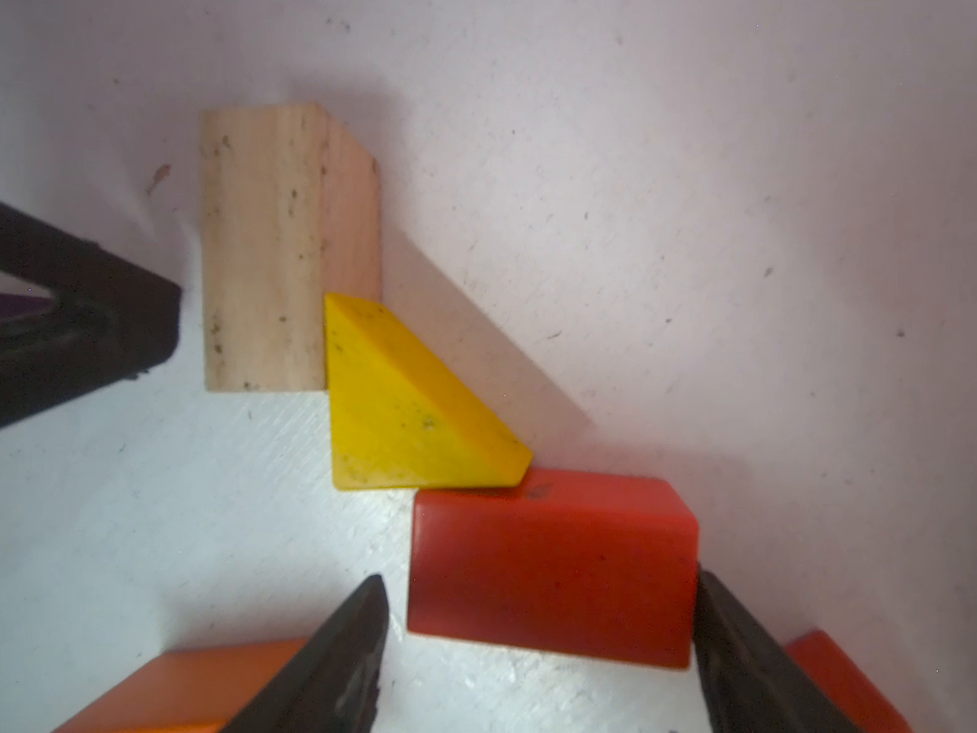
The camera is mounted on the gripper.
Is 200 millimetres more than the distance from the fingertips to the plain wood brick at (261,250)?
Yes

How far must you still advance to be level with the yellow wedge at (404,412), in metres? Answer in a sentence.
The remaining forward travel before the fingers are even with the yellow wedge at (404,412) is 0.013 metres.

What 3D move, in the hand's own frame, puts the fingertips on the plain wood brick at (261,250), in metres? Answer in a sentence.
The TCP reaches the plain wood brick at (261,250) after a tool-frame translation of 0.063 metres to the left, 0.066 metres up and 0.029 metres forward.

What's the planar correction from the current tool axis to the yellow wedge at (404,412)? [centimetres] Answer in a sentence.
In the gripper's own frame, pointing the fingers straight at the yellow wedge at (404,412) calls for a shift of 3.1 centimetres to the left and 3.8 centimetres up.

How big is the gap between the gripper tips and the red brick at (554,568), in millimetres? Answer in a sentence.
The separation between the fingertips and the red brick at (554,568) measures 13 millimetres.

